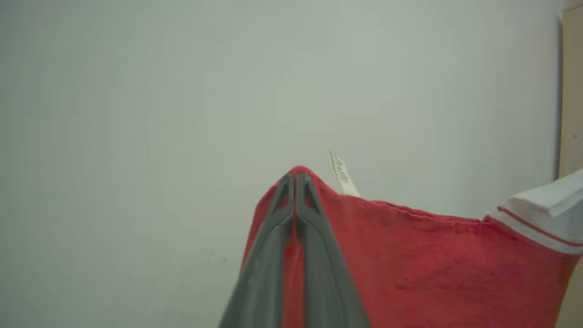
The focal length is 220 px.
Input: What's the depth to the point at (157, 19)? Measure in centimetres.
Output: 41.3 cm or so.
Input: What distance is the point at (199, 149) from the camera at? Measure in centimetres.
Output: Roughly 42.9 cm from the viewpoint.
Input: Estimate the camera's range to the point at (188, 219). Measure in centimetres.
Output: Looks like 42.0 cm.
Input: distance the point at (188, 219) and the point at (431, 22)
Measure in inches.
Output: About 32.3 in.
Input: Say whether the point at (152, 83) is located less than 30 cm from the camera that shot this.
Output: no
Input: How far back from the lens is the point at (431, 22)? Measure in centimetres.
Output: Approximately 62.7 cm.
